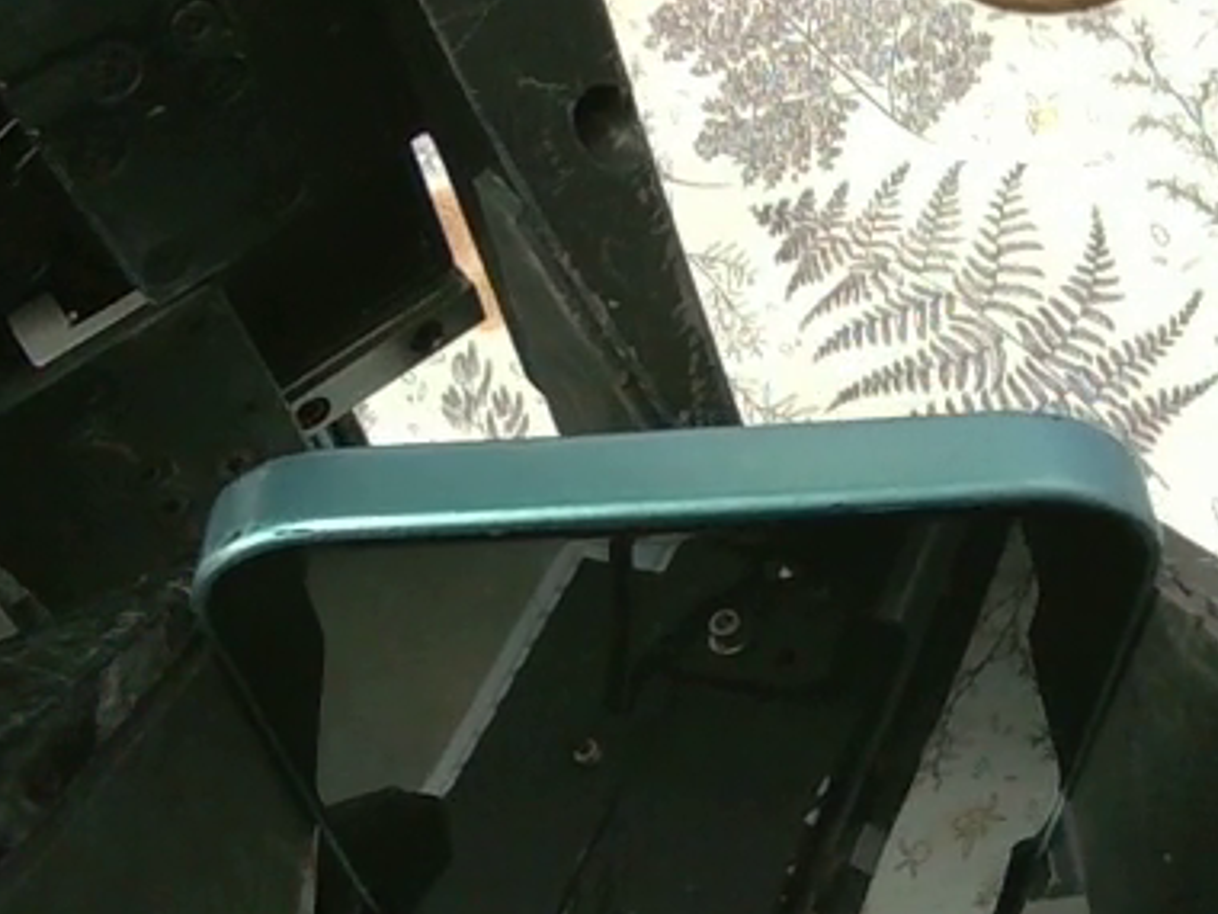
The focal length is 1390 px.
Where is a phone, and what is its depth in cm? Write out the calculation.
Location: (681, 681)
Endpoints: (290, 773), (1096, 729)
Size in pixels = sqrt((1096 - 290)^2 + (773 - 729)^2) = 807 px
Physical size: about 7.0 cm
Depth = focal length * physical size / size in pixels = 1390 * 7.0 / 807 = 12.1 cm
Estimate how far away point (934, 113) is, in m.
0.46
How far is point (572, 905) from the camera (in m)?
0.13
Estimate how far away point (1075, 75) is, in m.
0.45
